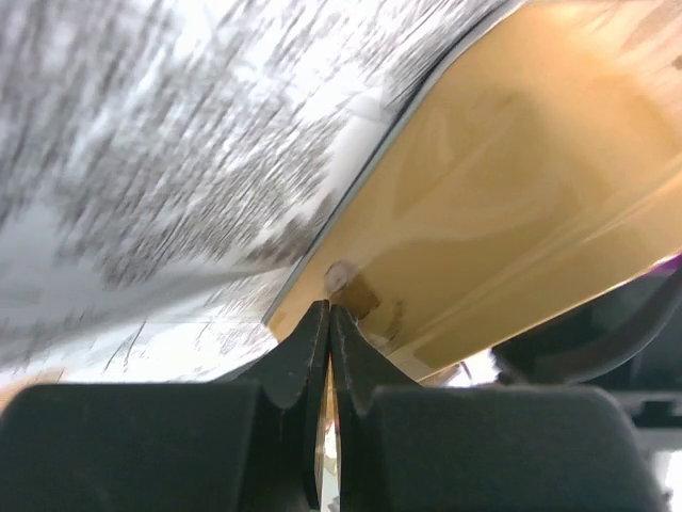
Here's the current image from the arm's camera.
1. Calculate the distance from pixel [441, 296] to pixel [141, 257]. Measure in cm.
7.8 cm
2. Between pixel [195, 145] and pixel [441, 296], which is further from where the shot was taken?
Pixel [441, 296]
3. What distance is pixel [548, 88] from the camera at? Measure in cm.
8.7 cm
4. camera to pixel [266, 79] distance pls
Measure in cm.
6.1 cm
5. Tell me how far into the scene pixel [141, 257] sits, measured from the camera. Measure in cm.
8.3 cm
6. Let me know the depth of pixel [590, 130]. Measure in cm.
8.4 cm
